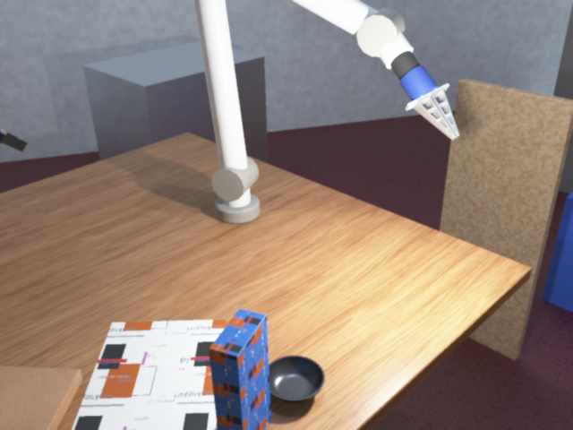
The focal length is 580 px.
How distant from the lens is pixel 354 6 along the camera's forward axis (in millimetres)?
1151

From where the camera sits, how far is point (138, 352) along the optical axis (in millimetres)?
980

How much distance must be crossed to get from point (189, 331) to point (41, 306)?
30.3cm

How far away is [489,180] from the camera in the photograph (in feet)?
6.566

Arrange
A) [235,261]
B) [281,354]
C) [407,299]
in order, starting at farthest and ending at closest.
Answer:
1. [235,261]
2. [407,299]
3. [281,354]

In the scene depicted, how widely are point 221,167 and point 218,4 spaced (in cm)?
35.6

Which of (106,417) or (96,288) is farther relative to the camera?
(96,288)

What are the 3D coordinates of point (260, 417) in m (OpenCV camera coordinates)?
(-0.036, 0.284, 0.808)

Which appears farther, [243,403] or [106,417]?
[106,417]

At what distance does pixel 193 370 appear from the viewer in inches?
37.01

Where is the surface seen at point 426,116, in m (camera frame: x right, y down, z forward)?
(0.280, -0.196, 1.148)

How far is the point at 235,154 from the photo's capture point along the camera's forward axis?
1.302 metres

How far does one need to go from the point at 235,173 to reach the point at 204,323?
1.284ft

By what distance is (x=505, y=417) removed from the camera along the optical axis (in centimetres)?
196.5

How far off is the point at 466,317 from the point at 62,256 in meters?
0.845

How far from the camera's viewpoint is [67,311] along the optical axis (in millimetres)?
1083

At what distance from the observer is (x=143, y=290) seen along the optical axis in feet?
3.727

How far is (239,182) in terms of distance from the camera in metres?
1.309

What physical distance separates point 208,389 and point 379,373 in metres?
0.274

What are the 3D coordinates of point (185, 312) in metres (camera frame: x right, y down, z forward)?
(-0.188, 0.181, 1.074)

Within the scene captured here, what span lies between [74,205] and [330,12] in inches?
31.32

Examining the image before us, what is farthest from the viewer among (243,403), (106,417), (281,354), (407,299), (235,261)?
(235,261)

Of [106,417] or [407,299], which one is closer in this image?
[106,417]
